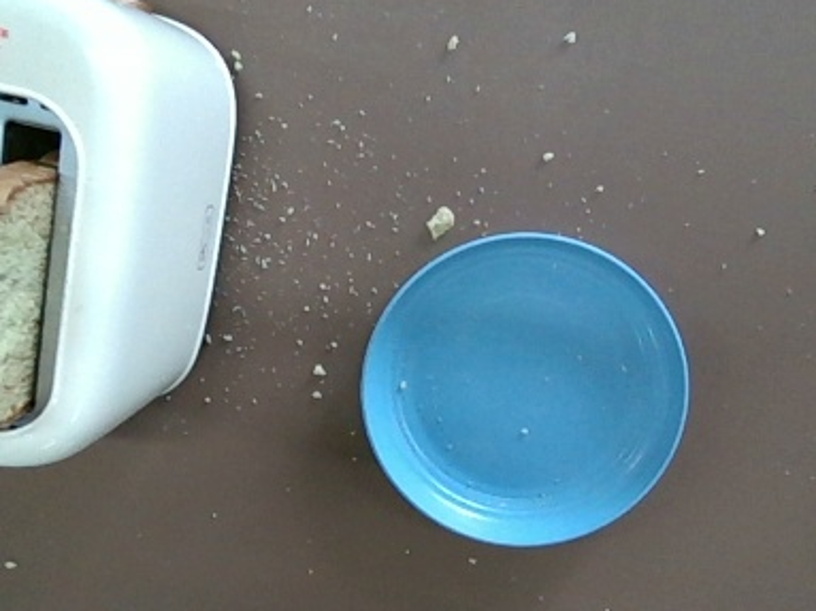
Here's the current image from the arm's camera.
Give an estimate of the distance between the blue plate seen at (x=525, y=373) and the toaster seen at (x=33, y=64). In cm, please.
31.9 centimetres.

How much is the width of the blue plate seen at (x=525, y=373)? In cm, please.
19.6 centimetres.

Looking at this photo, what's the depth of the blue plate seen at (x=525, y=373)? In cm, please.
51.7 centimetres.

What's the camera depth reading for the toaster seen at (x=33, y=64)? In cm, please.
33.9 centimetres.

